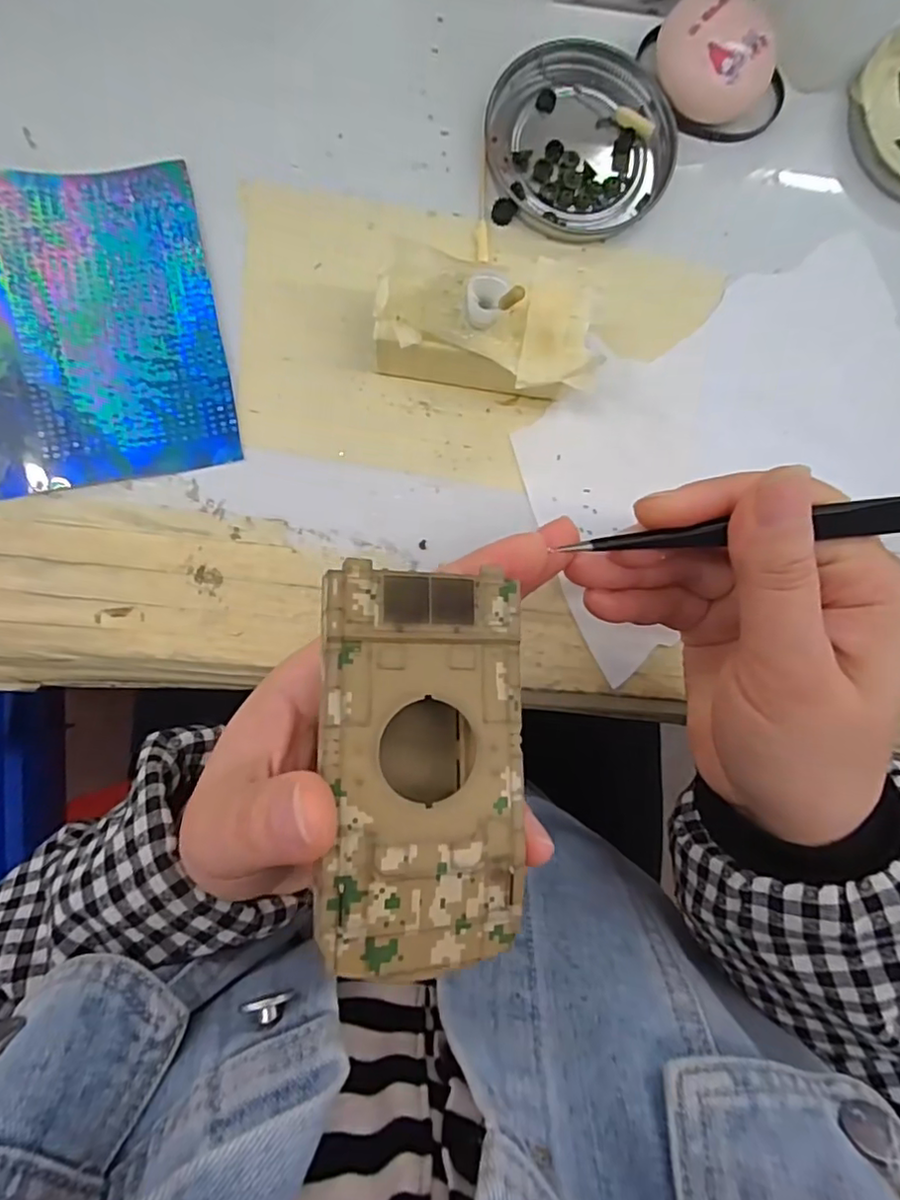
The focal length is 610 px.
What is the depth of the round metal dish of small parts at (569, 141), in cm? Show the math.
Endpoints: (581, 38), (581, 244)
Physical span ≈ 8.7 cm
Span in the image = 244 - 38 = 206 px
Depth = focal length * physical span / span in the image = 610 * 8.7 / 206 = 25.8 cm
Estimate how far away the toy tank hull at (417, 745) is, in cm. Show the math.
Endpoints: (425, 572), (417, 979)
Physical span ≈ 10.3 cm
Span in the image = sqrt((425 - 417)^2 + (979 - 572)^2) = 407 px
Depth = focal length * physical span / span in the image = 610 * 10.3 / 407 = 15.4 cm
